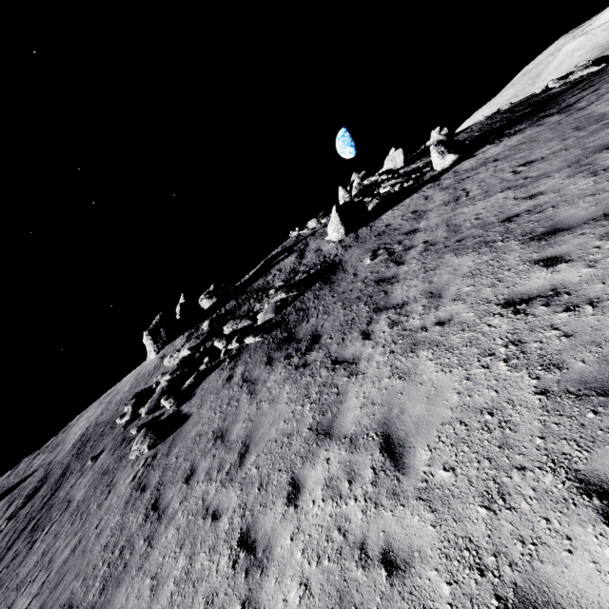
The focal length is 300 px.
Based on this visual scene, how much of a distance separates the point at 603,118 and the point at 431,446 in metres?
12.7

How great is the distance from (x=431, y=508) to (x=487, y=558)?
70 centimetres

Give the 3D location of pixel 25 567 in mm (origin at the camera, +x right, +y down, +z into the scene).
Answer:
(-8427, 7939, 9188)

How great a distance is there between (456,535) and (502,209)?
8.77 metres

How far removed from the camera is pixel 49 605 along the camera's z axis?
272 inches

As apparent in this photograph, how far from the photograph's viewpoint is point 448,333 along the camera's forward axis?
5.59m

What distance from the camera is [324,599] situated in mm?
3320

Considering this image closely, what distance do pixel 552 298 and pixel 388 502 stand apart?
3714 mm

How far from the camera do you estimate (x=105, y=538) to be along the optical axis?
7.84m

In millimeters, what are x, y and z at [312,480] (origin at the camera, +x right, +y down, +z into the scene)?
(133, 2896, 5023)

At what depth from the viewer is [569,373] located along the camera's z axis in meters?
3.39

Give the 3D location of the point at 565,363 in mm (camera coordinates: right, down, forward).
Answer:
(3019, 687, 3520)

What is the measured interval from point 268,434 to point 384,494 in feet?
12.5

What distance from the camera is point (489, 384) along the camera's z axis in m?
4.03

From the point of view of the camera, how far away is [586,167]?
24.4 feet

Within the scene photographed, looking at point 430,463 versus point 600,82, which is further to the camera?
point 600,82

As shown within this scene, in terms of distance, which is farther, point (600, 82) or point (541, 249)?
point (600, 82)

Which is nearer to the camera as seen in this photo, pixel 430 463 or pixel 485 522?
pixel 485 522

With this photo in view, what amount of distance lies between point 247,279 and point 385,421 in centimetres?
2158

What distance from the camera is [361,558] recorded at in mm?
3383

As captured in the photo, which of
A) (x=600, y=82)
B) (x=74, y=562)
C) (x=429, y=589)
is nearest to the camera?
(x=429, y=589)

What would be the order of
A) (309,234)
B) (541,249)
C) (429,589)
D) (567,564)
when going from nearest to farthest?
1. (567,564)
2. (429,589)
3. (541,249)
4. (309,234)

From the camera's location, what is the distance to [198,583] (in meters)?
4.82
